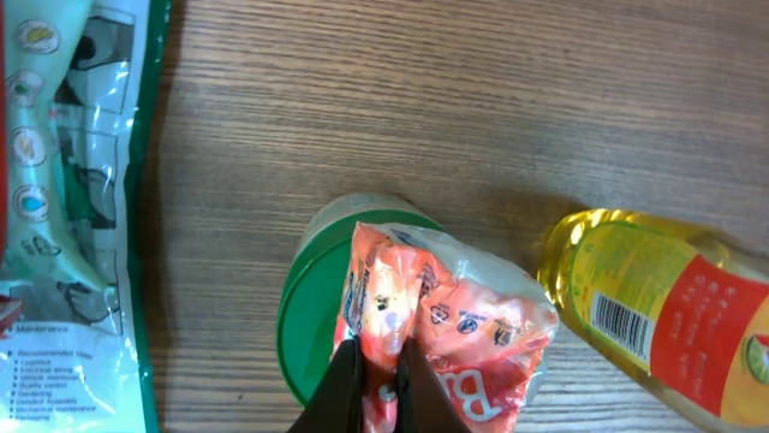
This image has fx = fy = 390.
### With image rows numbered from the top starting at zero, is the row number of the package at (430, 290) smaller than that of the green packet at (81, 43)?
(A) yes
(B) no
(B)

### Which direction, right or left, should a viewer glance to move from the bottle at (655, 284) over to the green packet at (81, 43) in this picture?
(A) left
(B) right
(A)

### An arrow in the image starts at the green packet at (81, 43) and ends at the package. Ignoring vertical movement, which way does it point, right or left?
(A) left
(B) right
(B)

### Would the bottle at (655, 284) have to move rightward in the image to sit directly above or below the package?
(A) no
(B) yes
(A)

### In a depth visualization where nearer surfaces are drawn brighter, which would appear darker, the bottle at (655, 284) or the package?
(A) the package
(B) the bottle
(B)

